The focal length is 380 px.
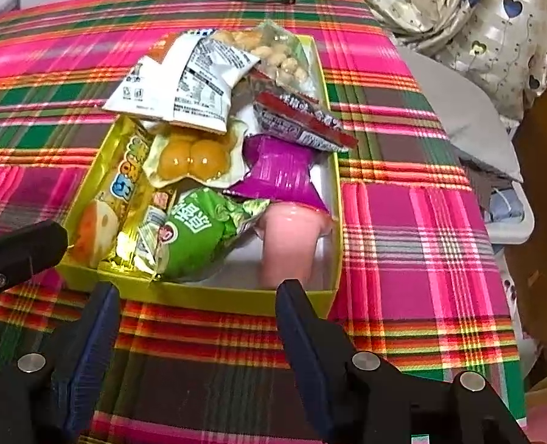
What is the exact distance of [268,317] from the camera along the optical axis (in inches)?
7.88

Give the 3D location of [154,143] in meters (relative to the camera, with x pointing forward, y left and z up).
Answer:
(0.240, 0.080, 0.053)

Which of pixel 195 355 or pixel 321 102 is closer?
pixel 195 355

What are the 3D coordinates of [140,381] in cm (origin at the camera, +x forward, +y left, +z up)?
(17.2, 6.5, -8.4)

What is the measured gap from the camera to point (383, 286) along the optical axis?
215 millimetres

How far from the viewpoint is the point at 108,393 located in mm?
165

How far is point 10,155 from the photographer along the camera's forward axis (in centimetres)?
27.0

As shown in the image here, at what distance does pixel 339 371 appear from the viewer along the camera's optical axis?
0.081 metres

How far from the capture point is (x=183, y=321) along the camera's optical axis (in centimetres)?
19.5

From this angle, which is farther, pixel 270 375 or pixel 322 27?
pixel 322 27

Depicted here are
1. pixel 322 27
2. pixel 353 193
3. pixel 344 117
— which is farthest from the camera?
pixel 322 27

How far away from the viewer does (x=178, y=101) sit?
0.211 m

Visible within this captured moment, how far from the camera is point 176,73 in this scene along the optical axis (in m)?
0.210

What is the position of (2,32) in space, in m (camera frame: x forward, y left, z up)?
(0.475, 0.472, 0.341)

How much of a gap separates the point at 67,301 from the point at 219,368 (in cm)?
10.0

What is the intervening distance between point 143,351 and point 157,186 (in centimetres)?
9.6

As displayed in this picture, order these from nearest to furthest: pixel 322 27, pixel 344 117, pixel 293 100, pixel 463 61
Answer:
1. pixel 293 100
2. pixel 344 117
3. pixel 322 27
4. pixel 463 61

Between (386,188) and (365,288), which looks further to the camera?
(386,188)

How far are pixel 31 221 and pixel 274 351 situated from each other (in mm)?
191

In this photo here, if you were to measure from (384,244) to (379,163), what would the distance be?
75mm

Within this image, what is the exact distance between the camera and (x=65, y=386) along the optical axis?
0.210 feet

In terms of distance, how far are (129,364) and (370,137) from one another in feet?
0.803

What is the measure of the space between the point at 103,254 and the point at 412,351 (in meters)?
0.182
